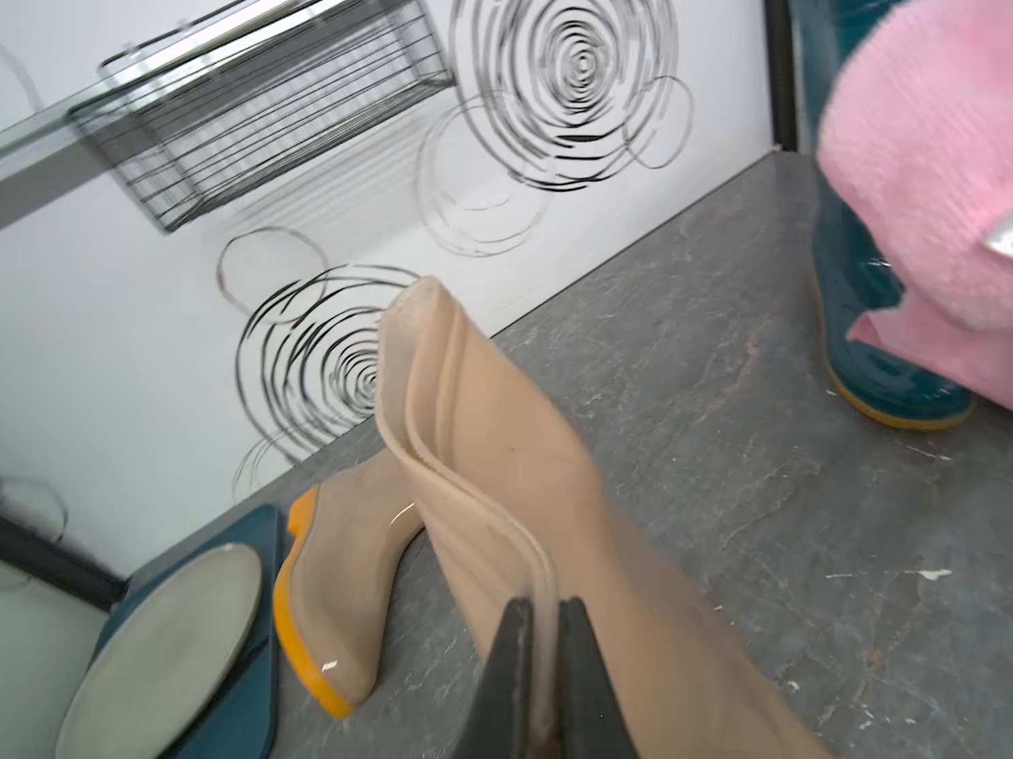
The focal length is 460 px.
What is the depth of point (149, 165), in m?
0.462
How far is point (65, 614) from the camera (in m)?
0.568
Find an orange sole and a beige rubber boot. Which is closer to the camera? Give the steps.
Orange sole: at (307, 669), depth ~ 31.8 cm
Beige rubber boot: at (353, 522), depth ~ 43.1 cm
Depths: 31.8 < 43.1
Closer to the camera: orange sole
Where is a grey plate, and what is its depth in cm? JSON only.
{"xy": [162, 666], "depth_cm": 44.8}
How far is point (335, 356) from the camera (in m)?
0.651
